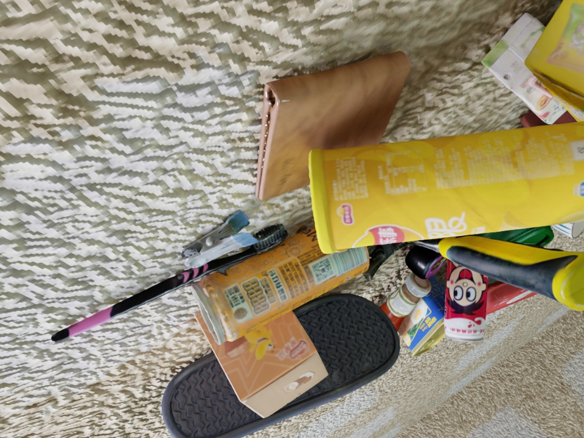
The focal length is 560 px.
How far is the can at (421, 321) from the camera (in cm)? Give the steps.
Opposite edges: (444, 289), (408, 349)
Physical size ≈ 10.0 cm
Size in pixels = √((444 − 408)² + (349 − 289)²) = 70 px
Distance from the camera = focal length × physical size ÷ size in pixels = 560 × 10.0 ÷ 70 = 80.0 cm
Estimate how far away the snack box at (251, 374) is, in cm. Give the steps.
Opposite edges: (199, 312), (252, 410)
Physical size ≈ 10.6 cm
Size in pixels = √((252 − 199)² + (410 − 312)²) = 111 px
Distance from the camera = focal length × physical size ÷ size in pixels = 560 × 10.6 ÷ 111 = 53.5 cm
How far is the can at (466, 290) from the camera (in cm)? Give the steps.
Opposite edges: (452, 255), (448, 338)
Physical size ≈ 10.7 cm
Size in pixels = √((452 − 448)² + (338 − 255)²) = 83 px
Distance from the camera = focal length × physical size ÷ size in pixels = 560 × 10.7 ÷ 83 = 72.2 cm
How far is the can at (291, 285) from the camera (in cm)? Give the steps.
Opposite edges: (208, 328), (367, 248)
Physical size ≈ 15.4 cm
Size in pixels = √((367 − 208)² + (328 − 248)²) = 178 px
Distance from the camera = focal length × physical size ÷ size in pixels = 560 × 15.4 ÷ 178 = 48.4 cm
